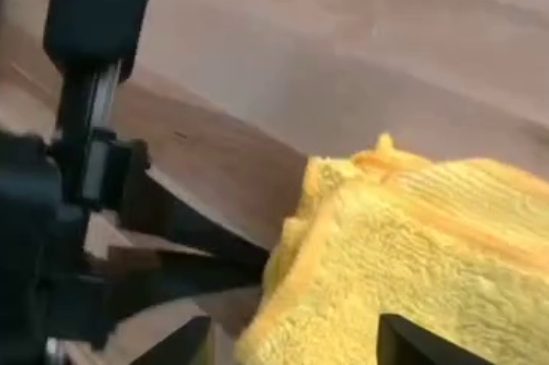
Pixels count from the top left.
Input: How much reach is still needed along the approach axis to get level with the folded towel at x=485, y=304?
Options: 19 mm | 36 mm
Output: 36 mm
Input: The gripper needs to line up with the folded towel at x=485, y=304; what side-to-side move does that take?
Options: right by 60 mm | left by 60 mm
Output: right by 60 mm
